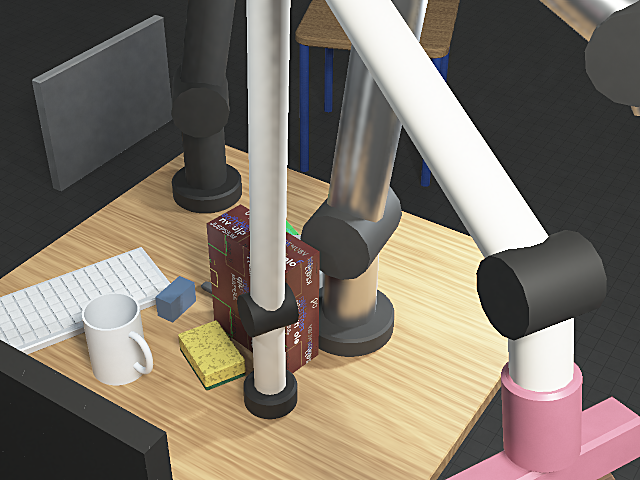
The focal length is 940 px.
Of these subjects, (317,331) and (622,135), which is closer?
(317,331)

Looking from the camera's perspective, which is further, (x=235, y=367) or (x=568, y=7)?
(x=235, y=367)

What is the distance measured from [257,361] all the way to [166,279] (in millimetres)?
309

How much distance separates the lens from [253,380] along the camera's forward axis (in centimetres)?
126.8

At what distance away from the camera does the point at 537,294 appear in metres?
0.57

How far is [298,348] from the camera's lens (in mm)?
1309

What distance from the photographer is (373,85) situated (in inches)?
43.38

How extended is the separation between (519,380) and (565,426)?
4.4cm

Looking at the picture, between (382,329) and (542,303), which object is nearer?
(542,303)

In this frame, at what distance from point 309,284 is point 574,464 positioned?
0.63 meters

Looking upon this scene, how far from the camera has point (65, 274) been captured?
147.4 cm

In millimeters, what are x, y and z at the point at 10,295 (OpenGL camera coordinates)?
(-469, -84, -1429)

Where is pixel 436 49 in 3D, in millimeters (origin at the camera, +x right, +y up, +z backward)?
(323, 527, -2611)

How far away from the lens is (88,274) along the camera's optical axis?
1.47 meters

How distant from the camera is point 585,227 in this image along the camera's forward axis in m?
2.73

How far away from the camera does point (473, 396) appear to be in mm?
1296

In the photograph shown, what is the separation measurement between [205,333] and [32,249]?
4.717 ft
